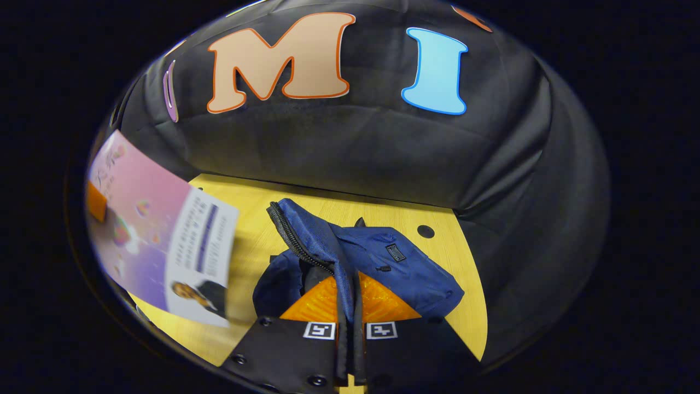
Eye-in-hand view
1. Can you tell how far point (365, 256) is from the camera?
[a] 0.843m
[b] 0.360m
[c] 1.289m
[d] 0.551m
b
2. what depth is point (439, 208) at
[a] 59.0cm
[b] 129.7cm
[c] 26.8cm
a
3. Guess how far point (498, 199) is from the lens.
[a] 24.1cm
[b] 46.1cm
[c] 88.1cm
b
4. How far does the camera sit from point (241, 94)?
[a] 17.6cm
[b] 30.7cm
b
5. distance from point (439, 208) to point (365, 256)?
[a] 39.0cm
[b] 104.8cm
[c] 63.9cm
a
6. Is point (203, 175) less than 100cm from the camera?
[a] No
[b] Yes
b
